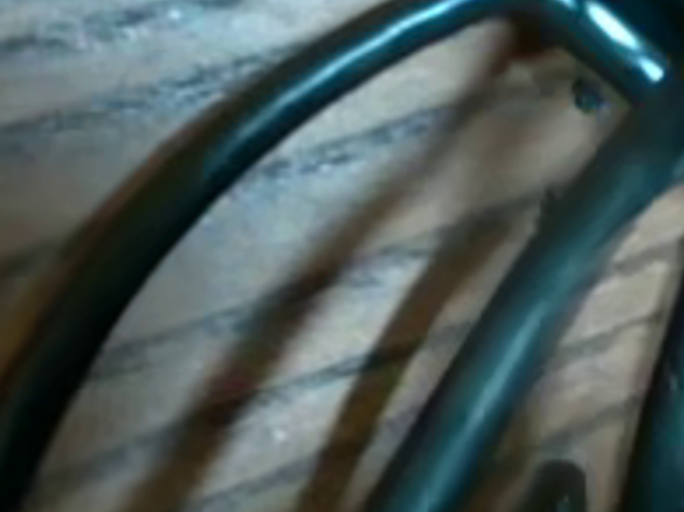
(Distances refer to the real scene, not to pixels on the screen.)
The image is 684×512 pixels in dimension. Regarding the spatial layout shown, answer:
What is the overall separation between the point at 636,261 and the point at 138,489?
49 millimetres

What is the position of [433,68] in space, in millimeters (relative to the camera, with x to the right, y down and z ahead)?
(8, -17, 105)

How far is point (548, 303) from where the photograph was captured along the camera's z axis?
0.296 feet

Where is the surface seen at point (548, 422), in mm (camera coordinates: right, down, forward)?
(20, 16, 111)

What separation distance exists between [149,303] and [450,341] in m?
0.03

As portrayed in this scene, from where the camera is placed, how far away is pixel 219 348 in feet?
0.34

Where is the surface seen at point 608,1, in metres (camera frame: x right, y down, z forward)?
(0.024, -0.023, 0.102)

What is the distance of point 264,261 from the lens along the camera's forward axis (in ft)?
0.34

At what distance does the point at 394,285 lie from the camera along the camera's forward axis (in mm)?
106

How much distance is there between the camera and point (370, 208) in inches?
4.12

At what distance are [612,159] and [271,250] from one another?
30 millimetres

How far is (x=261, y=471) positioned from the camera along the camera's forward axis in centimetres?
10.4

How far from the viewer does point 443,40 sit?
103 mm

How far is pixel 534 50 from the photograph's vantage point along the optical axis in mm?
108

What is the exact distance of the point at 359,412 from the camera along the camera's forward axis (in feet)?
0.35

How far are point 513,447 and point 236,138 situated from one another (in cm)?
3.9

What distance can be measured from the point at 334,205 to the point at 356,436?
20 millimetres
